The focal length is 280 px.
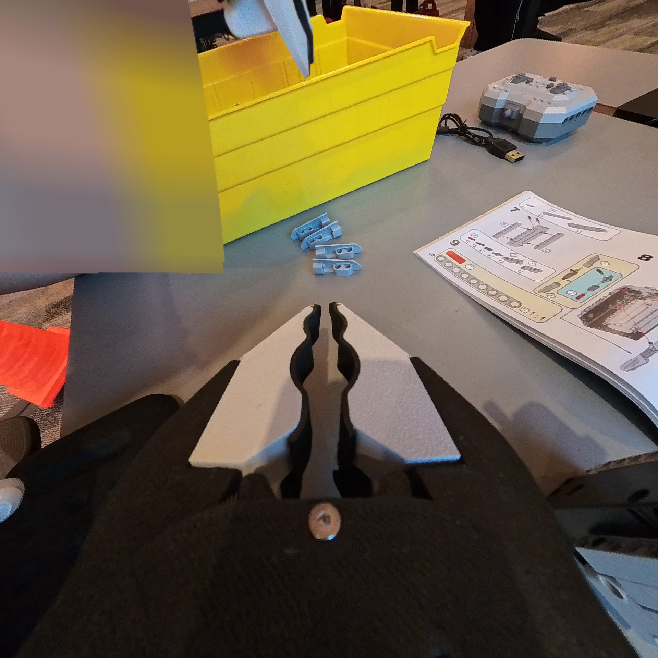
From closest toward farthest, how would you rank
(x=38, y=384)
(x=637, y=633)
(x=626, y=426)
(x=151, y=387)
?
1. (x=637, y=633)
2. (x=626, y=426)
3. (x=151, y=387)
4. (x=38, y=384)

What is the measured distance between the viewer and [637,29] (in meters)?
2.238

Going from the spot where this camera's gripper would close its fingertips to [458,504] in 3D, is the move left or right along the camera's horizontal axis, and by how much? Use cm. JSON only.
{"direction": "right", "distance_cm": 2.8}

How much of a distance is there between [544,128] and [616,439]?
0.969 feet

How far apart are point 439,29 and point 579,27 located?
3.914m

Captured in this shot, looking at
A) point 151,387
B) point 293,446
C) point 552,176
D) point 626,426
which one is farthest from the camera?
point 552,176

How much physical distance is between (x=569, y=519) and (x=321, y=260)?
199 millimetres

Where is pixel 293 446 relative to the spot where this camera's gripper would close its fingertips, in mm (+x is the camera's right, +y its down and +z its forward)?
(-7, 43, -83)

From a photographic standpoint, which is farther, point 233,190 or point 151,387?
point 233,190

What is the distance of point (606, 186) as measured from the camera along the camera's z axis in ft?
0.776

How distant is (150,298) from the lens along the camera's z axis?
0.246 m

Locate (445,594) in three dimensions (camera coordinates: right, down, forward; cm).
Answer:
(1.8, 4.0, 4.2)

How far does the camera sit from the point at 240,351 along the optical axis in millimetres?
200

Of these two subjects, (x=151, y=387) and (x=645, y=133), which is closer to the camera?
(x=151, y=387)

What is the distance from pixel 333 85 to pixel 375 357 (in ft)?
0.725

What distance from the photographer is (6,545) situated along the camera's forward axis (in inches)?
5.22

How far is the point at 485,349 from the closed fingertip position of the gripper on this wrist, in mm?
104

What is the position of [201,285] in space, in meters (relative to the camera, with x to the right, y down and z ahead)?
(-0.114, -0.039, 0.247)

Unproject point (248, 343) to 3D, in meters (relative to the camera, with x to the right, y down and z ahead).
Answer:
(-0.059, 0.011, 0.203)

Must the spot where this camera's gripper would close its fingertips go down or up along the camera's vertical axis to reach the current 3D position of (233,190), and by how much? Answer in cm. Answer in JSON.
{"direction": "up", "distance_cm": 10.5}

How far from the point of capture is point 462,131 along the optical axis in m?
0.313

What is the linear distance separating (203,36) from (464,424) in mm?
1543

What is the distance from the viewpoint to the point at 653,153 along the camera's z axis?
0.252m

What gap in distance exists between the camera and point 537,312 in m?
0.169

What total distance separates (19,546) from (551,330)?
11.59 inches

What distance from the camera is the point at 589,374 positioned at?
15.5 cm

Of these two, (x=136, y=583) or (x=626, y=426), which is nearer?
(x=136, y=583)
